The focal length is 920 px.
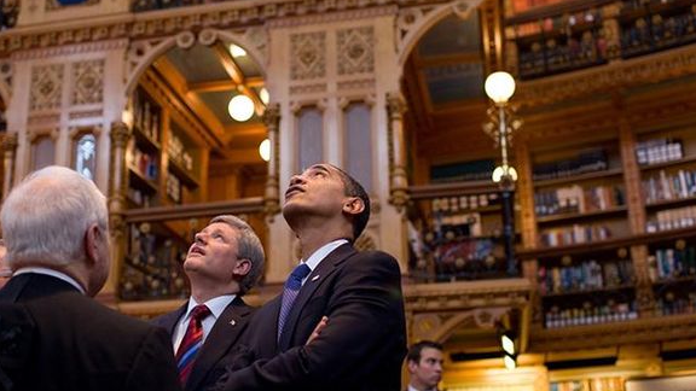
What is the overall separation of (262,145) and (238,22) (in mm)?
1110

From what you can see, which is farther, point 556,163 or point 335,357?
point 556,163

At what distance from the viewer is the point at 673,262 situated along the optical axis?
27.2ft

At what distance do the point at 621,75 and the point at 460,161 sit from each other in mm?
2141

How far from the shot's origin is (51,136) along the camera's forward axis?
26.4 ft

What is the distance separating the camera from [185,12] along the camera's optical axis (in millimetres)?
8110

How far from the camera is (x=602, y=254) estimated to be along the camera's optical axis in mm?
8662

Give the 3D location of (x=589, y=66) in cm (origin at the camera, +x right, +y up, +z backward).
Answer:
(230, 123, -890)

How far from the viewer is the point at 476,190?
23.4 feet

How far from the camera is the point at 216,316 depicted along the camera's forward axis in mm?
2706

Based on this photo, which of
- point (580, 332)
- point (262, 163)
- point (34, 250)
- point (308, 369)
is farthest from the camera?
point (262, 163)

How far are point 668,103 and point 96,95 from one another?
17.5 ft

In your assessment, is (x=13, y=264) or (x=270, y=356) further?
(x=270, y=356)

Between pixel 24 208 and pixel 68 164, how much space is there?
660cm

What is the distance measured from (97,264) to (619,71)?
7.61 m

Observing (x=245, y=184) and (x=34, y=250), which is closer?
(x=34, y=250)

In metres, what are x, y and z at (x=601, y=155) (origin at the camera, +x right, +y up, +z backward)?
(2.48, 0.39, -9.10)

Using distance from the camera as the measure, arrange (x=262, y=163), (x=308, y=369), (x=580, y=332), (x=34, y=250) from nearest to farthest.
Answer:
1. (x=34, y=250)
2. (x=308, y=369)
3. (x=580, y=332)
4. (x=262, y=163)

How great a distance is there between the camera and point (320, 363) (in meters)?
1.96

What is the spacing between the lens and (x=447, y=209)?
7789 millimetres

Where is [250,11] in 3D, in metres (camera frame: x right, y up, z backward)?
(-0.84, 1.59, -7.99)

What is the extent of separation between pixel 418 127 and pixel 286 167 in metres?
2.93

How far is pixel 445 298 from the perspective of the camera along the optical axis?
685cm
